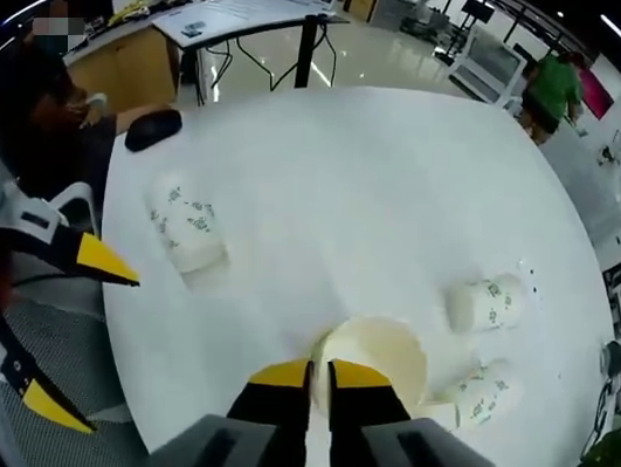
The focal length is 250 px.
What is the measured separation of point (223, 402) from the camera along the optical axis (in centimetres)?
18.1

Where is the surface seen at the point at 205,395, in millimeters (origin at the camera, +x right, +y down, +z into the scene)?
(-101, 152, 181)

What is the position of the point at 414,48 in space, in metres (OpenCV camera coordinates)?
(1.669, -3.060, 2.923)

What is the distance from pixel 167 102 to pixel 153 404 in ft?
6.086

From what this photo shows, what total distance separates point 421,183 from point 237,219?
26.8 cm

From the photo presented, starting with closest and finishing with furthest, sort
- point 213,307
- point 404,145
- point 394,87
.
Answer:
point 213,307, point 404,145, point 394,87

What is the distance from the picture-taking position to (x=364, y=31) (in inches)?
114.65

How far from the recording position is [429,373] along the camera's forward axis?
0.217m

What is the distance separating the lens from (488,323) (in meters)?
0.201

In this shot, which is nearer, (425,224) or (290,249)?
(290,249)

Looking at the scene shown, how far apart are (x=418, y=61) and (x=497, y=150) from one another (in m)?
3.229

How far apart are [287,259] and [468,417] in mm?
253

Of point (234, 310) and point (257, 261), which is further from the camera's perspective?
point (257, 261)

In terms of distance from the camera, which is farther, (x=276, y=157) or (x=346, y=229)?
(x=276, y=157)

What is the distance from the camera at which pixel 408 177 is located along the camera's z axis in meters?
0.343

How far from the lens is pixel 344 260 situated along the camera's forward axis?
266mm

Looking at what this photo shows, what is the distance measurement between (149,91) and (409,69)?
2.741 m

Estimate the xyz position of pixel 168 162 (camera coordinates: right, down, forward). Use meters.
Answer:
(-0.200, -0.102, 0.297)

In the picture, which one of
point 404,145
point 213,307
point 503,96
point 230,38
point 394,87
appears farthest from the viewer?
point 394,87

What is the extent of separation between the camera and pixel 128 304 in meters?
0.205

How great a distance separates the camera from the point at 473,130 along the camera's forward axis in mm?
474

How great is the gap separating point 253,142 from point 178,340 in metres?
0.272

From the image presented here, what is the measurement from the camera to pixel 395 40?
9.675ft
